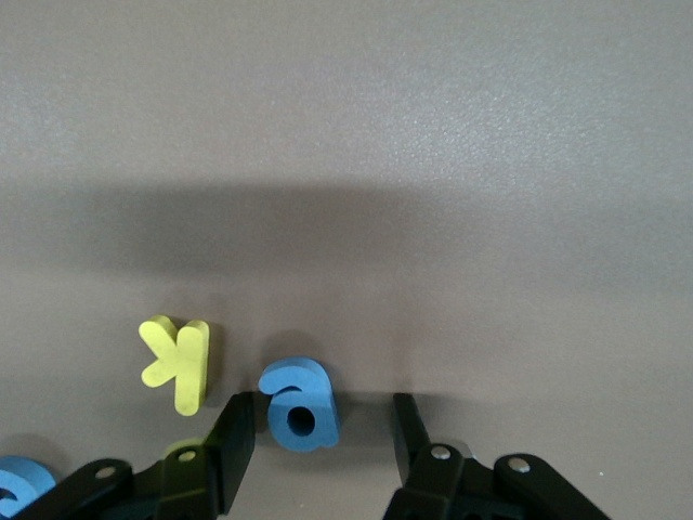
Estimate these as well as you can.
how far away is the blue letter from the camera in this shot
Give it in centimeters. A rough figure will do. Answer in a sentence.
The camera is 15 cm from the blue letter.

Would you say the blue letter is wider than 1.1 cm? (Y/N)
Y

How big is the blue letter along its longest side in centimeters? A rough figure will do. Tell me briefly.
around 3 cm

